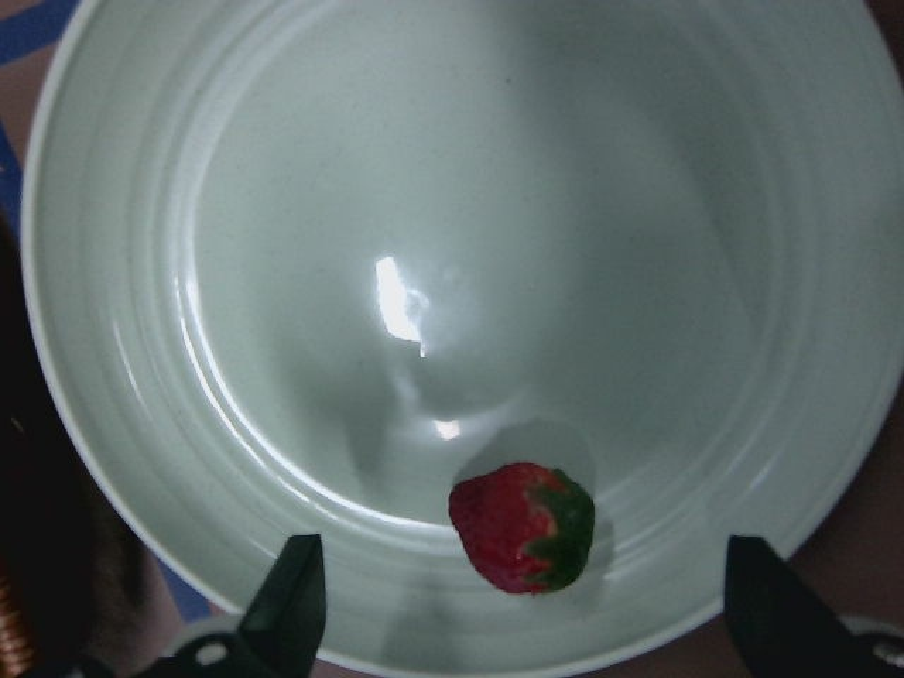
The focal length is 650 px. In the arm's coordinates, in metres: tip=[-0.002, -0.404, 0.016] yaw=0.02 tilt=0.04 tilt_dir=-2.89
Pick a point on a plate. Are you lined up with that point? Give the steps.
Plate: at (362, 254)
Spot straight below the gripper: (506, 576)
Error right in the picture ~ -0.035 m
Error up in the picture ~ 0.080 m
Picture right, in the arm's axes = (cos(yaw), sin(yaw)) = (cos(0.02), sin(0.02)) = (1.000, 0.020)
Picture up, in the arm's axes = (-sin(yaw), cos(yaw)) = (-0.020, 1.000)
Move = error right * picture right + error up * picture up = -0.035 * (1.000, 0.020) + 0.080 * (-0.020, 1.000) = (-0.037, 0.079) m
New position = tip + move = (-0.002, -0.404) + (-0.037, 0.079) = (-0.039, -0.325) m
Distance to move = sqrt((-0.037)**2 + 0.079**2) = 0.087 m
Lined up (within 0.02 m)? 0.087 >= 0.02, so no
